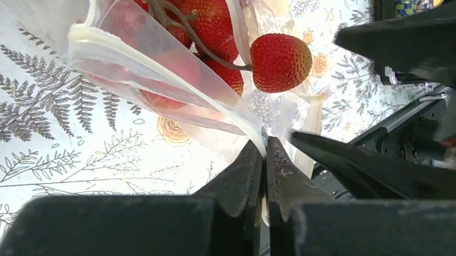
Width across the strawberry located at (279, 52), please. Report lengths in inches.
1.4
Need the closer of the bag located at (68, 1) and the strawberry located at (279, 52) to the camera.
strawberry
